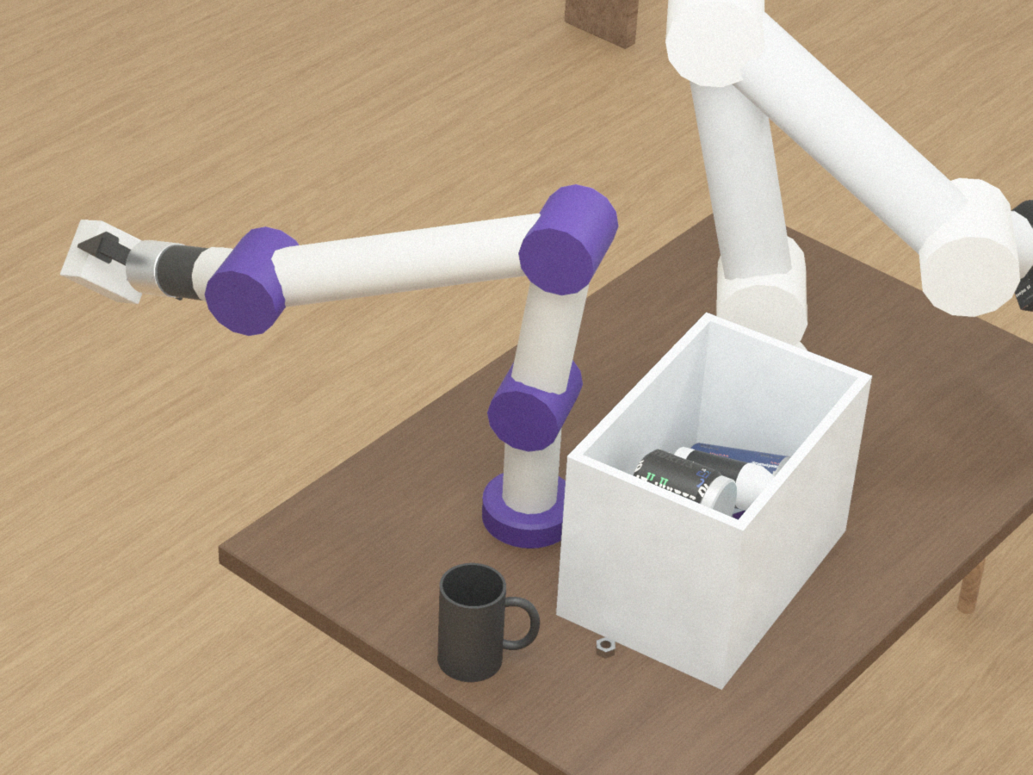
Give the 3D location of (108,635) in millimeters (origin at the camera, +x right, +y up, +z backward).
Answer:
(-608, -370, -3494)

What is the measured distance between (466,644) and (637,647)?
0.194 metres

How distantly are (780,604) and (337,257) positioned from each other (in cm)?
60.3

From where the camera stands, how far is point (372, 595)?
8.263 feet

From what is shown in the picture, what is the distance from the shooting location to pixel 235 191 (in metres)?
4.450

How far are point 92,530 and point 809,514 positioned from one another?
5.076ft

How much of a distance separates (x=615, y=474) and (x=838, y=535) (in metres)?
0.378

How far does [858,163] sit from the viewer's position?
8.270ft

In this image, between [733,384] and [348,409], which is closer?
[733,384]

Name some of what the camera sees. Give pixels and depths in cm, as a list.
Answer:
- mug (476, 622): 236.9 cm

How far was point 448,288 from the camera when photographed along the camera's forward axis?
4.229 meters

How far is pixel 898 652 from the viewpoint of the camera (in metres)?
3.536

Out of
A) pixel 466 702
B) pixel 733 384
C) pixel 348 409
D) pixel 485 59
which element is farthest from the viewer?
pixel 485 59

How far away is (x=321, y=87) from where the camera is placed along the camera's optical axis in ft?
15.630

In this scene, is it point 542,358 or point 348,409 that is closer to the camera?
point 542,358

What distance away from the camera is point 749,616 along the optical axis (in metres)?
2.420

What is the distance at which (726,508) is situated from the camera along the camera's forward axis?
2.434m

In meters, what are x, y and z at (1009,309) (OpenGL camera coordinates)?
(0.894, 0.141, -4.251)
